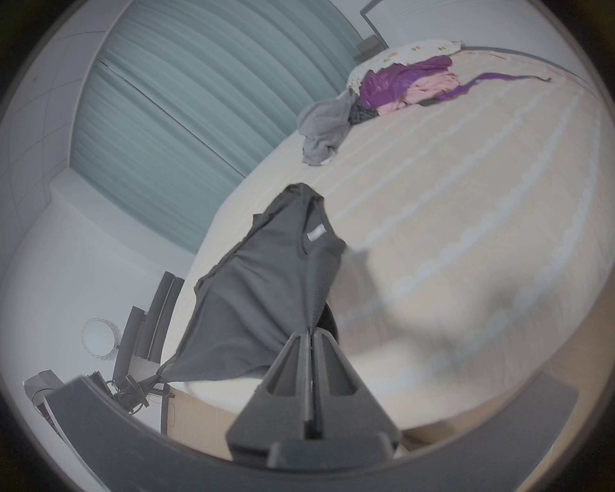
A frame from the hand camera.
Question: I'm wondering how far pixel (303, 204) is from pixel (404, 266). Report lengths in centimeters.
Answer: About 23.2 cm apart.

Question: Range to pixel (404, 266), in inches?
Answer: 6.2 in or so.

